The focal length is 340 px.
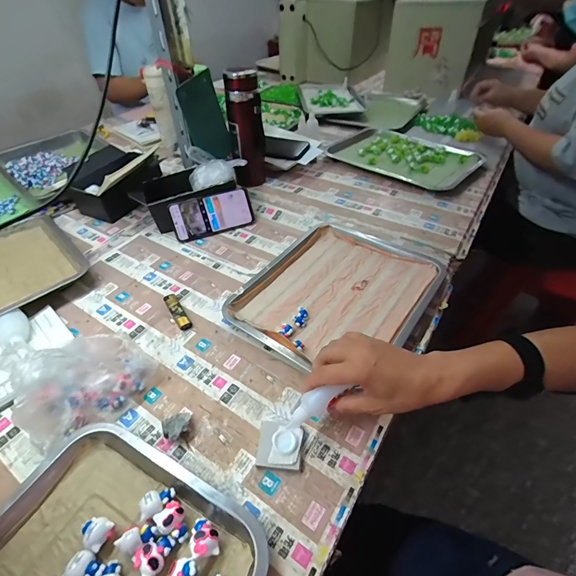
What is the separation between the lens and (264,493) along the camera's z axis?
357mm

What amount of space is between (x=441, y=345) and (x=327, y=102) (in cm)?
97.0

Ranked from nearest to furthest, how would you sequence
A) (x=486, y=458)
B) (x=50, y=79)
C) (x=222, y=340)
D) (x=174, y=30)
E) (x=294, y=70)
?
(x=222, y=340) → (x=174, y=30) → (x=486, y=458) → (x=294, y=70) → (x=50, y=79)

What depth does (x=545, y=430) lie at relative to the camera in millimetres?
1033

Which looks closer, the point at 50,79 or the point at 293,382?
the point at 293,382

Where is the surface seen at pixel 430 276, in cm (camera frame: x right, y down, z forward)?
(23.3, -1.8, 55.5)

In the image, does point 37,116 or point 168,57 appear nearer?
point 168,57

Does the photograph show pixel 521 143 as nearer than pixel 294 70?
Yes

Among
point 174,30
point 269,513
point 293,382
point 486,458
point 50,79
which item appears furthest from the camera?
point 50,79

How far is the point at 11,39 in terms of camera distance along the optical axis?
67.94 inches

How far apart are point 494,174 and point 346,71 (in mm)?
635

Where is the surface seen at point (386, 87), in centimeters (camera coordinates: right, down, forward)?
(32.9, -67.1, 113.6)

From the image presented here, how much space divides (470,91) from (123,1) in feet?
3.595

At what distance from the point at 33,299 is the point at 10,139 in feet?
6.316

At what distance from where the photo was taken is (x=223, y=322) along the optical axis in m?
0.527

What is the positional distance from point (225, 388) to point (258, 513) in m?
0.151

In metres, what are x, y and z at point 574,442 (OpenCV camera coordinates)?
(0.850, 0.458, 1.008)

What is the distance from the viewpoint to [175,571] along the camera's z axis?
0.969ft

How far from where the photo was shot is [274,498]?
1.161 ft

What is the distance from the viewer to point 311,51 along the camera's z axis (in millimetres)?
1172

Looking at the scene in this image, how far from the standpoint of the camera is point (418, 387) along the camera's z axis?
334 mm

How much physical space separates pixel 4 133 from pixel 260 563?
2.422 metres

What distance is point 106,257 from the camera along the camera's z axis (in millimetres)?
649
